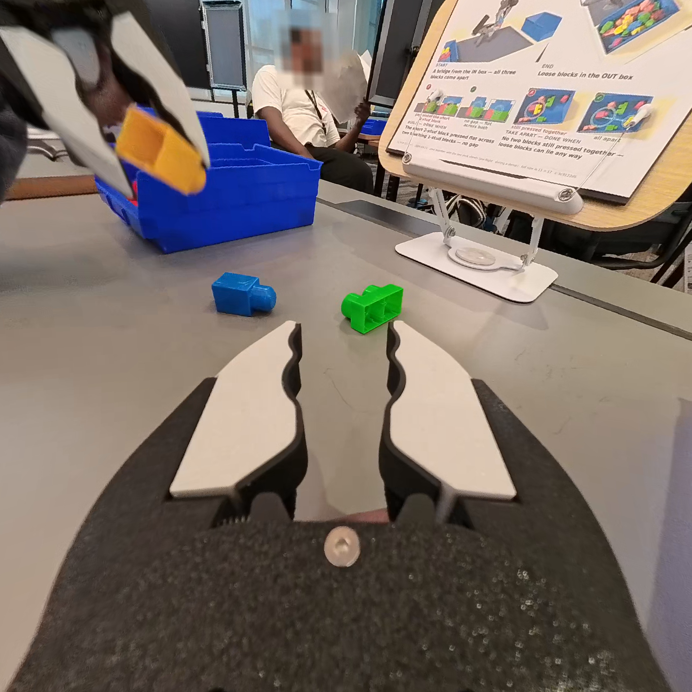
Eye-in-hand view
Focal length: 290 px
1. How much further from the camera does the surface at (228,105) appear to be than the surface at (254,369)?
It's 4155 millimeters deeper.
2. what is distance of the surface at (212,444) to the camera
The camera is 71 millimeters from the surface at (212,444).
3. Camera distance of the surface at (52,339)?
It's about 254 millimeters away.
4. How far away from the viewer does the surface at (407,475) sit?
Looks like 68 millimeters.
